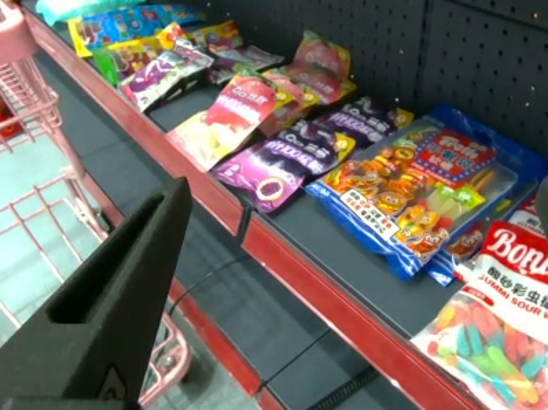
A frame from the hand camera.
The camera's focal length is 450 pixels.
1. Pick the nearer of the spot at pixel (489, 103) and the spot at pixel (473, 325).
The spot at pixel (473, 325).
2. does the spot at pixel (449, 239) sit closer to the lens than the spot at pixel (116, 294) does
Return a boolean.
False
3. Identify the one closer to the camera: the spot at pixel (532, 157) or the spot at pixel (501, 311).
The spot at pixel (501, 311).
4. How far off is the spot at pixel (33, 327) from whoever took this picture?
Approx. 0.082 m.
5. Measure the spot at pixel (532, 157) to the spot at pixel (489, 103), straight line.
Approx. 0.087 m.
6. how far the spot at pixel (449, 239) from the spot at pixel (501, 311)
Approx. 0.084 m.
